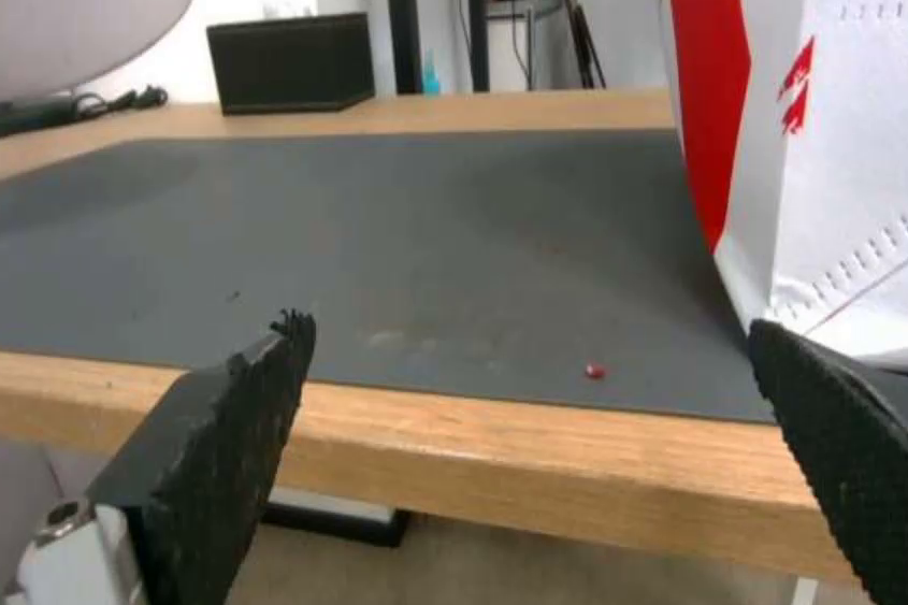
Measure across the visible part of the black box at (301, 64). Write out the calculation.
Real span ~ 23.0 cm
Edge pixels: (214, 72), (371, 59)
Span in pixels = sqrt((371 - 214)**2 + (72 - 59)**2) = 158 px
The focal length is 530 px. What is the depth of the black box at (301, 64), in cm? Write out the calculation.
Distance from the camera = focal length * real span / span in pixels = 530 * 23.0 / 158 = 77.2 cm
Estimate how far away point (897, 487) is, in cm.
8.3
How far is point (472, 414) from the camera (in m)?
0.23
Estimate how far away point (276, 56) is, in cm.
75.1
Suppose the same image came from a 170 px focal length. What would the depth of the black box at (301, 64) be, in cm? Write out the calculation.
Distance from the camera = focal length * real span / span in pixels = 170 * 23.0 / 158 = 24.7 cm
